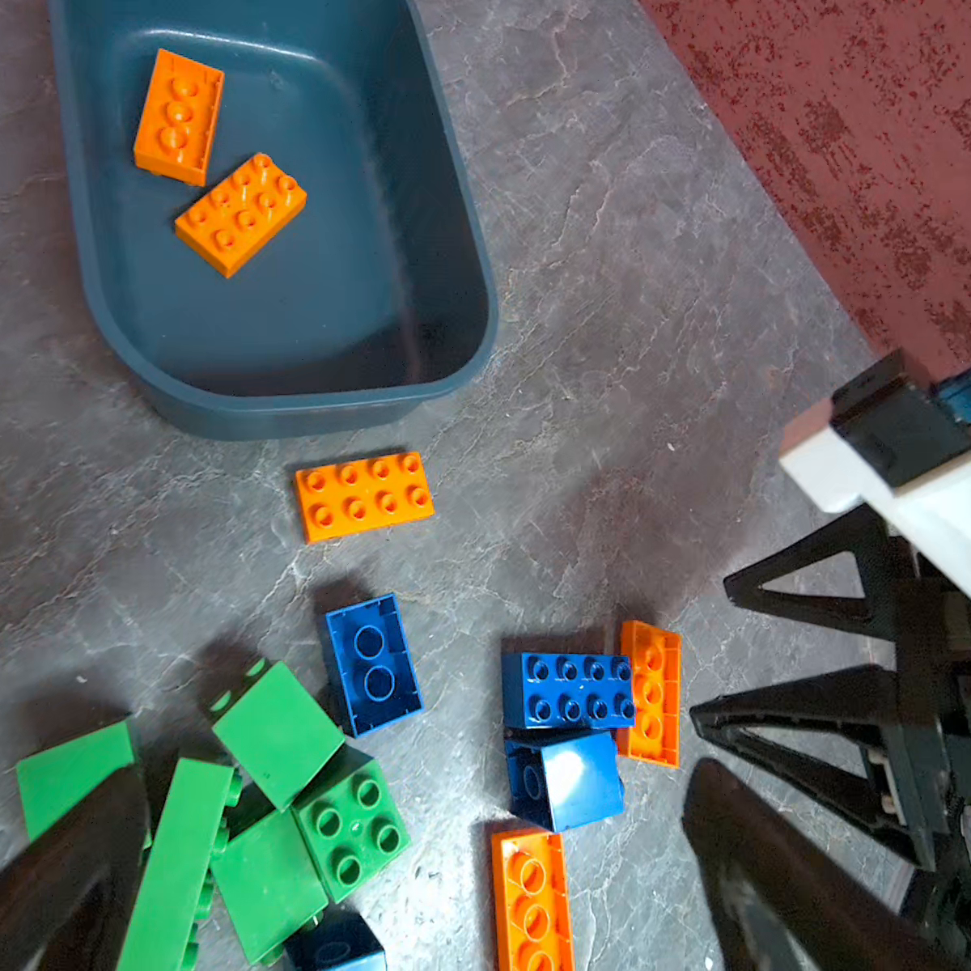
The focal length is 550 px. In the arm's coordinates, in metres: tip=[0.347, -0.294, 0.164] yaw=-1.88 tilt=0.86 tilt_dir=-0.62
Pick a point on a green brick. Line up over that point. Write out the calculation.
Green brick: pixel (273, 730)
Going straight down, the gripper lands at: (297, 741)
Error right in the picture ≈ -0.008 m
Error up in the picture ≈ 0.004 m
Picture right, in the arm's axes = (cos(yaw), sin(yaw)) = (cos(-1.88), sin(-1.88)) = (-0.304, -0.953)
Picture up, in the arm's axes = (-sin(yaw), cos(yaw)) = (0.953, -0.304)
Move = error right × picture right + error up × picture up = -0.008 × (-0.304, -0.953) + 0.004 × (0.953, -0.304) = (0.006, 0.006) m
Goal = tip + move = (0.347, -0.294) + (0.006, 0.006) = (0.353, -0.288) m
Length of the move = √(0.006² + 0.006²) = 0.008 m
Lined up before the move (within 0.02 m)? 0.008 < 0.02, so yes
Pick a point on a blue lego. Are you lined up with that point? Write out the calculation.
Blue lego: pixel (565, 783)
Going straight down, the gripper lands at: (297, 741)
Error right in the picture ≈ 0.116 m
Error up in the picture ≈ -0.019 m
Picture right, in the arm's axes = (cos(yaw), sin(yaw)) = (cos(-1.88), sin(-1.88)) = (-0.304, -0.953)
Picture up, in the arm's axes = (-sin(yaw), cos(yaw)) = (0.953, -0.304)
Move = error right × picture right + error up × picture up = 0.116 × (-0.304, -0.953) + (-0.019) × (0.953, -0.304) = (-0.053, -0.105) m
Goal = tip + move = (0.347, -0.294) + (-0.053, -0.105) = (0.294, -0.399) m
Length of the move = √((-0.053)² + (-0.105)²) = 0.118 m
Lined up (within 0.02 m)? 0.118 ≥ 0.02, so no
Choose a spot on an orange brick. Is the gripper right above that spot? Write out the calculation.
Orange brick: pixel (354, 497)
Going straight down, the gripper lands at: (297, 741)
Error right in the picture ≈ 0.024 m
Error up in the picture ≈ 0.097 m
Picture right, in the arm's axes = (cos(yaw), sin(yaw)) = (cos(-1.88), sin(-1.88)) = (-0.304, -0.953)
Picture up, in the arm's axes = (-sin(yaw), cos(yaw)) = (0.953, -0.304)
Move = error right × picture right + error up × picture up = 0.024 × (-0.304, -0.953) + 0.097 × (0.953, -0.304) = (0.085, -0.052) m
Goal = tip + move = (0.347, -0.294) + (0.085, -0.052) = (0.432, -0.346) m
Length of the move = √(0.085² + (-0.052)²) = 0.100 m
Lined up (within 0.02 m)? 0.100 ≥ 0.02, so no
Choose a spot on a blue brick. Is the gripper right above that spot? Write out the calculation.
Blue brick: pixel (371, 672)
Going straight down, the gripper lands at: (297, 741)
Error right in the picture ≈ 0.033 m
Error up in the picture ≈ 0.023 m
Picture right, in the arm's axes = (cos(yaw), sin(yaw)) = (cos(-1.88), sin(-1.88)) = (-0.304, -0.953)
Picture up, in the arm's axes = (-sin(yaw), cos(yaw)) = (0.953, -0.304)
Move = error right × picture right + error up × picture up = 0.033 × (-0.304, -0.953) + 0.023 × (0.953, -0.304) = (0.012, -0.038) m
Goal = tip + move = (0.347, -0.294) + (0.012, -0.038) = (0.359, -0.332) m
Length of the move = √(0.012² + (-0.038)²) = 0.040 m
Lined up (within 0.02 m)? 0.040 ≥ 0.02, so no
